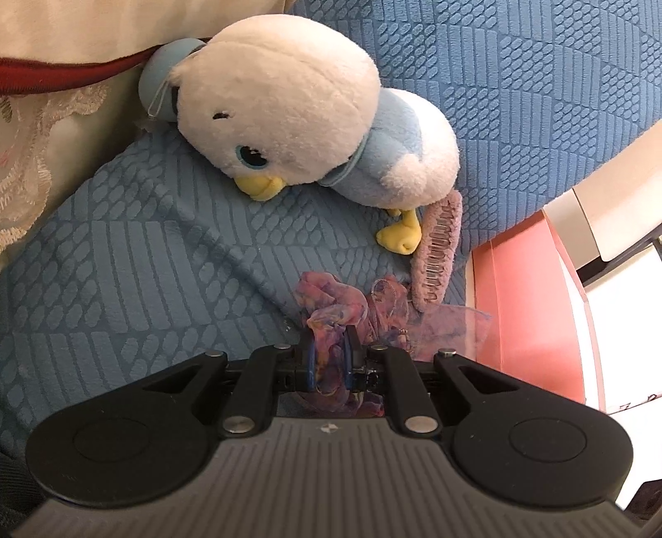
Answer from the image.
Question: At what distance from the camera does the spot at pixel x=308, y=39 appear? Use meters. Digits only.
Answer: 0.133

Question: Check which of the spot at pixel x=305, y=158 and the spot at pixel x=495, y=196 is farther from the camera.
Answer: spot at pixel x=495, y=196

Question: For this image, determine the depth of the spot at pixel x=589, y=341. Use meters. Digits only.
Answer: 0.418

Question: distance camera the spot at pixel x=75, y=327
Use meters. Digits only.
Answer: 0.115

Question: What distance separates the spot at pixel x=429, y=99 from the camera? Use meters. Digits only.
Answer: 0.266

